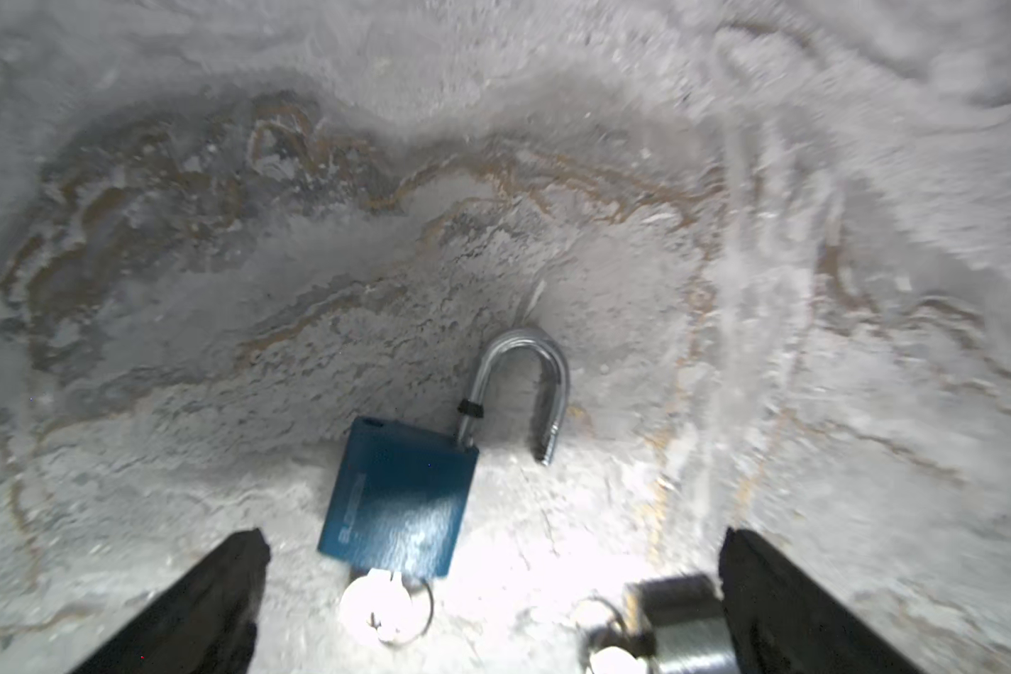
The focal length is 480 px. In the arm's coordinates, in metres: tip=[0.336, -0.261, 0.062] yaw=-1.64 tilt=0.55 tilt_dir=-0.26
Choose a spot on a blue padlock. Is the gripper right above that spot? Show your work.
Blue padlock: pixel (397, 493)
Going straight down, the gripper lands at: (475, 498)
Gap right in the picture ≈ -0.021 m
Gap up in the picture ≈ 0.004 m
Picture right, in the arm's axes = (cos(yaw), sin(yaw)) = (cos(-1.64), sin(-1.64)) = (-0.069, -0.998)
Picture up, in the arm's axes = (-sin(yaw), cos(yaw)) = (0.998, -0.069)
Move = gap right × picture right + gap up × picture up = -0.021 × (-0.069, -0.998) + 0.004 × (0.998, -0.069) = (0.005, 0.021) m
Target = tip + move = (0.336, -0.261) + (0.005, 0.021) = (0.341, -0.240) m
Distance to move = √(0.005² + 0.021²) = 0.022 m
Lined up (within 0.02 m)? 0.022 ≥ 0.02, so no
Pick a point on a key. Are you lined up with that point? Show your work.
Key: pixel (385, 606)
Going straight down, the gripper lands at: (475, 498)
Gap right in the picture ≈ -0.026 m
Gap up in the picture ≈ -0.032 m
Picture right, in the arm's axes = (cos(yaw), sin(yaw)) = (cos(-1.64), sin(-1.64)) = (-0.069, -0.998)
Picture up, in the arm's axes = (-sin(yaw), cos(yaw)) = (0.998, -0.069)
Move = gap right × picture right + gap up × picture up = -0.026 × (-0.069, -0.998) + (-0.032) × (0.998, -0.069) = (-0.030, 0.028) m
Target = tip + move = (0.336, -0.261) + (-0.030, 0.028) = (0.306, -0.233) m
Distance to move = √((-0.030)² + 0.028²) = 0.041 m
Lined up (within 0.02 m)? 0.041 ≥ 0.02, so no
